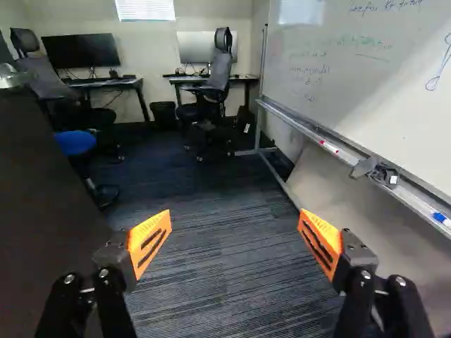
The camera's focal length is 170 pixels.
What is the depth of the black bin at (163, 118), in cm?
259.9
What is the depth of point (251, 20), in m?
2.372
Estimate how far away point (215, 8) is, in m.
2.224
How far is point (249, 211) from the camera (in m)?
1.360
